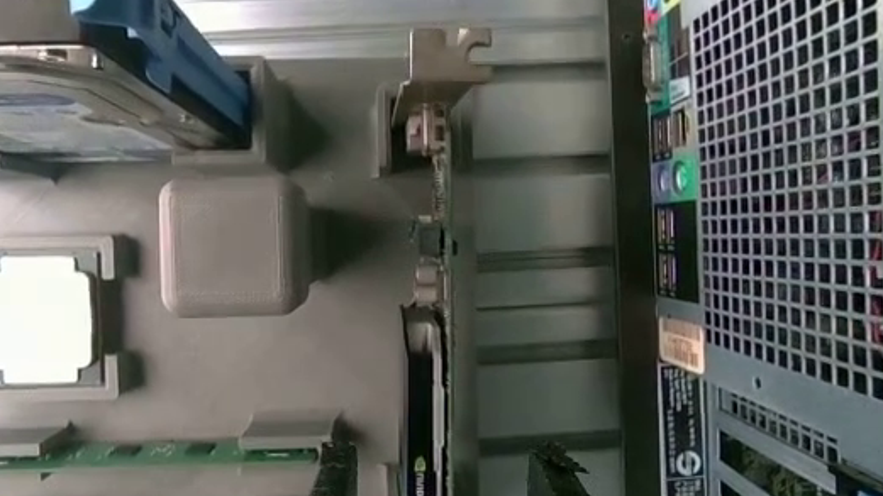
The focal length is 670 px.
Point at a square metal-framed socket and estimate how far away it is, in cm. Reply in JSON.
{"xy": [49, 288], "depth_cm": 25.8}
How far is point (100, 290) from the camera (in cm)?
26.4
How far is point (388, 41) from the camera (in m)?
0.282
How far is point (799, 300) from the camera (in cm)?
17.9
